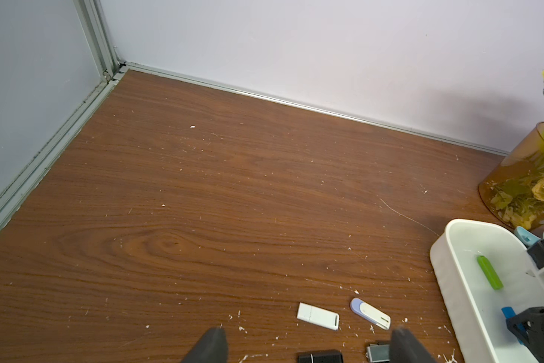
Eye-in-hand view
Input: Horizontal alignment with the whitish usb flash drive @ (363, 309) requires moving which way, left or right?
Output: Right.
Input: tcp to the whitish usb flash drive @ (363, 309) along the approach axis, how far
Give it in centimeters.
Output: ~17.5 cm.
